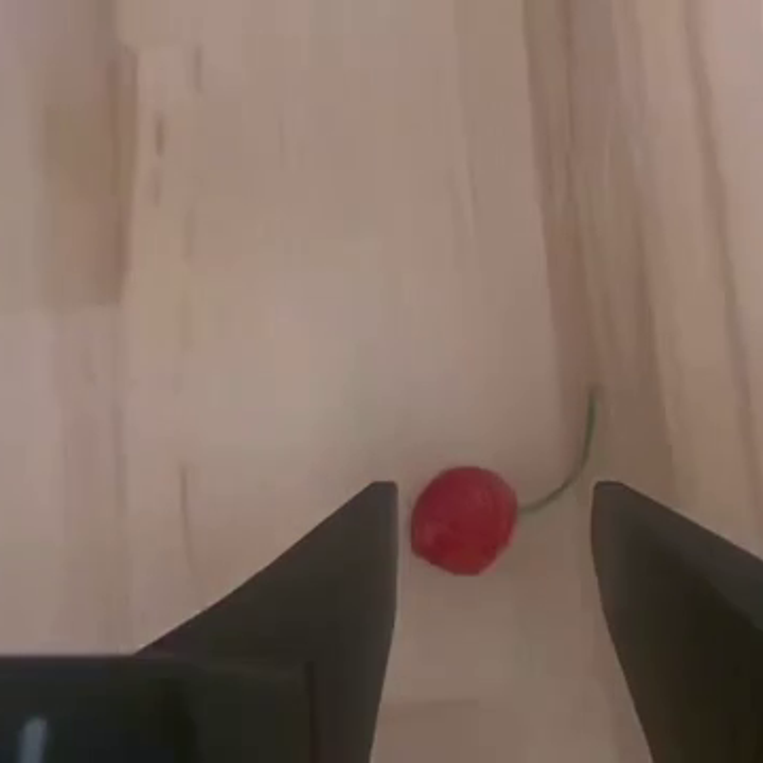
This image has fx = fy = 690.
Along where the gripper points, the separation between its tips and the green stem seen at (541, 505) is 2.3 inches.
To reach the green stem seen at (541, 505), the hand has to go right.
